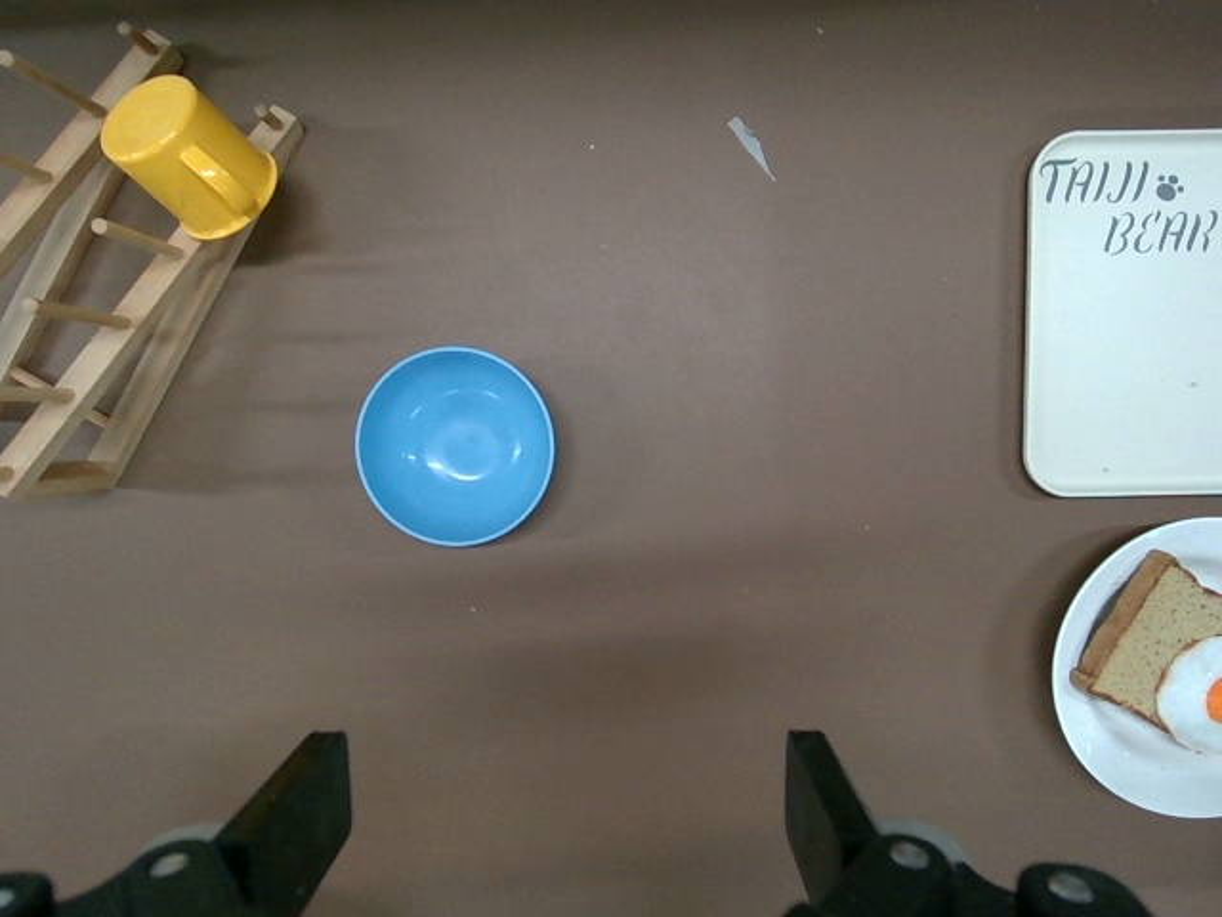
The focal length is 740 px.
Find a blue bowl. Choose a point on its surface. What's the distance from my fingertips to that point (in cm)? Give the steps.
Where the fingertips would meet: pixel (570, 747), depth ≈ 16.4 cm
Blue bowl: pixel (457, 444), depth ≈ 53.5 cm
Ahead = object depth - fingertip depth = 53.5 - 16.4 = 37.1 cm
Right of the fingertips ≈ -10.5 cm
Down from the fingertips ≈ -7.9 cm
Straight-line distance = √(ahead² + right² + down²) = √(37.1² + (-10.5)² + (-7.9)²) = 39.4 cm
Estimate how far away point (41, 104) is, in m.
0.532
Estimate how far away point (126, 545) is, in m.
0.552
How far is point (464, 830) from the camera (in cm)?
56.6
